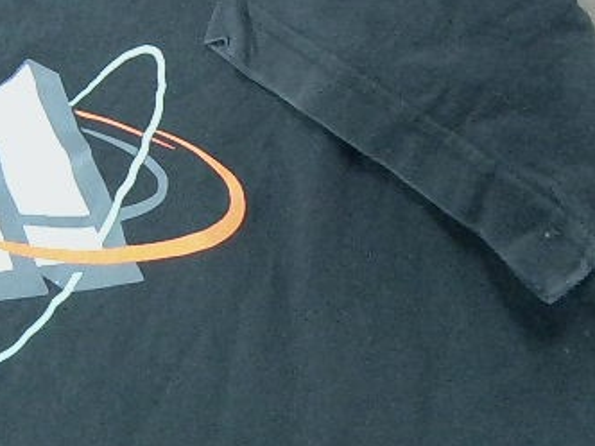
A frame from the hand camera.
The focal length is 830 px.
Q1. If you measured straight from the point at (336, 258) to the point at (54, 162) with a ruler, what would you get?
A1. I get 15.1 centimetres.

Q2. Depth estimate for the point at (169, 237), please.
A2. The point at (169, 237) sits about 35.0 centimetres away.

Q3. Along the viewing direction, how far away is the point at (133, 156)?
A3. Somewhere near 36.5 centimetres.

Q4. camera to the point at (54, 162) distance pls
A4. It's 38.4 centimetres away.

Q5. Q: distance between the point at (133, 156) and the point at (255, 391)?
A5. 11.8 centimetres

Q6. Tell me the distance from the viewpoint to the point at (255, 391).
A6. That's 31.9 centimetres.

Q7. Does the camera see the point at (499, 346) from a shorter distance than the point at (101, 183)? Return a boolean.
A7. True

